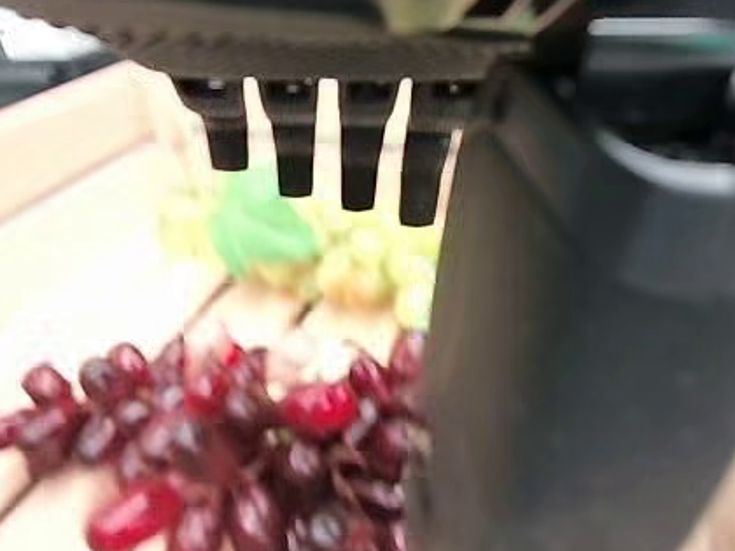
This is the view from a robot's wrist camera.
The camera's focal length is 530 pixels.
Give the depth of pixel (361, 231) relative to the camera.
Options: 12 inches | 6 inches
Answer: 12 inches
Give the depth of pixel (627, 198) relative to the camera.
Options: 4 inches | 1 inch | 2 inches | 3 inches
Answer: 2 inches
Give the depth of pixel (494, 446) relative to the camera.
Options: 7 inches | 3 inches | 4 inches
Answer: 3 inches
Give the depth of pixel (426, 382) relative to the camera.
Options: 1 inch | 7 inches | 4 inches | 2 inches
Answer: 4 inches
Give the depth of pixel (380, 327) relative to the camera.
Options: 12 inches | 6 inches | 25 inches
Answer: 12 inches
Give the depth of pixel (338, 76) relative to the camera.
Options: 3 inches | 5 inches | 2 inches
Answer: 3 inches
